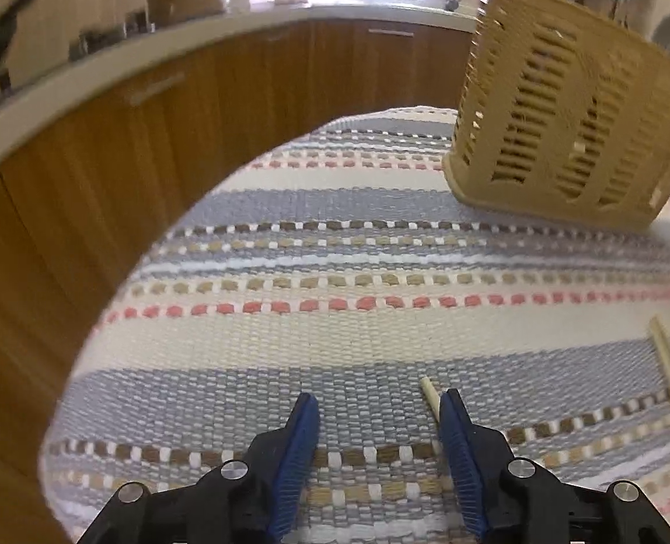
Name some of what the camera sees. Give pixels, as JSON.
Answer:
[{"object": "counter", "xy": [91, 150]}]

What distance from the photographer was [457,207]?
22.0cm

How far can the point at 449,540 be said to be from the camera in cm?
9.2

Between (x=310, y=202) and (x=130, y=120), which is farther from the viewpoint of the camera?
(x=130, y=120)

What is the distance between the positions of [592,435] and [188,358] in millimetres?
180

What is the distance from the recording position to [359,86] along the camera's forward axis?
1114 millimetres

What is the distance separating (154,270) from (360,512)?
0.516ft

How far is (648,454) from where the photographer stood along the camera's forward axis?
0.102m

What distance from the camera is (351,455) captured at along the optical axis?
11.7 centimetres

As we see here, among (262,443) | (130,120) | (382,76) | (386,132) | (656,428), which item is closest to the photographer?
(262,443)

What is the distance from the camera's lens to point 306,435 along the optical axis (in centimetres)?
10.4

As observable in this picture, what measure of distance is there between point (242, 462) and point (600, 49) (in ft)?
0.789

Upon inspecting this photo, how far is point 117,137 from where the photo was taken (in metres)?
0.439

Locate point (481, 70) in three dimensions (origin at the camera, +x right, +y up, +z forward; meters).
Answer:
(0.080, 0.123, 0.176)

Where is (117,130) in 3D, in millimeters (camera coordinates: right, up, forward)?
(-328, 217, 434)

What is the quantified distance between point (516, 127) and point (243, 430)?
21.0 cm

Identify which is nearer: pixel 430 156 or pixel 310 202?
pixel 310 202

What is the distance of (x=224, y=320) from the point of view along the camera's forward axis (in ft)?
0.521
